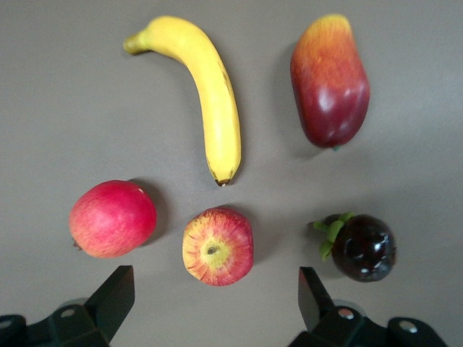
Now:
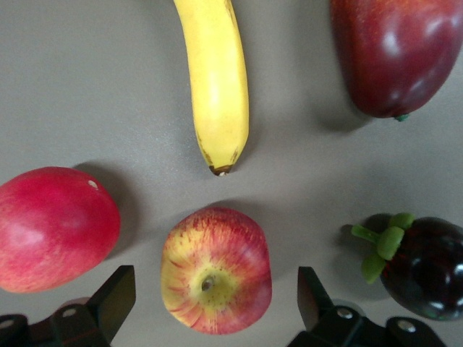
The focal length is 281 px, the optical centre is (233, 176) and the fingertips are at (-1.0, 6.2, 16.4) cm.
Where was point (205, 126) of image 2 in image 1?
[212, 154]
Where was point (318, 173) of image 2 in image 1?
[289, 186]
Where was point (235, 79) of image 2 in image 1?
[231, 124]
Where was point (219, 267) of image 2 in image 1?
[218, 240]
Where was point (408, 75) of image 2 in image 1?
[337, 121]
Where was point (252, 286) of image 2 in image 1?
[239, 252]
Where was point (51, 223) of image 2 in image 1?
[119, 212]
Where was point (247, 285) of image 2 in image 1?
[235, 251]
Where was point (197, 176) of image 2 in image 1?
[208, 188]
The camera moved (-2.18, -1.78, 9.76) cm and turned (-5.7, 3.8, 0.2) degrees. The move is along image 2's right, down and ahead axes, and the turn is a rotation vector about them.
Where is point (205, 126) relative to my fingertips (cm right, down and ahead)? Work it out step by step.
Same point in image 1: (212, 154)
Lens distortion: small, but the point shifts too little to triangulate reliably
Depth ≈ 17.2 cm
Right of the camera = (x - centre x) * depth / focal length = (205 - 233) * 17.2 / 281 = -1.7 cm
Down from the camera = (y - centre y) * depth / focal length = (126 - 176) * 17.2 / 281 = -3.1 cm
From the fingertips = (right, down, depth) - fingertips = (-1.7, -3.1, 17.2) - (-1.0, 6.2, 16.4) = (-0.7, -9.3, 0.8) cm
Would the fingertips close on that exact spot? no
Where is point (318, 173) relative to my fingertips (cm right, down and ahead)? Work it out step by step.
Same point in image 1: (289, 186)
Lens distortion: small
With the camera's turn undone = (289, 186) rotated by (5.7, -3.8, -0.2) degrees = (270, 158)
Disparity in x = 270 - 318 = -48 px
Pixels from centre = 270 - 233 = 37 px
Depth = (focal length * move right - pixels from centre * move ahead) / disparity = (281 * (-2.18) - 37 * 9.76) / (-48) = (-612.58 - 361.12) / (-48) = -973.7 / (-48) = 20.3 cm
Right of the camera = (x - centre x) * depth / focal length = (318 - 233) * 20.3 / 281 = 6.1 cm
Down from the camera = (y - centre y) * depth / focal length = (173 - 176) * 20.3 / 281 = -0.2 cm
From the fingertips = (right, down, depth) - fingertips = (6.1, -0.2, 20.3) - (-1.0, 6.2, 16.4) = (7.1, -6.4, 3.9) cm
Would the fingertips close on that exact spot? no
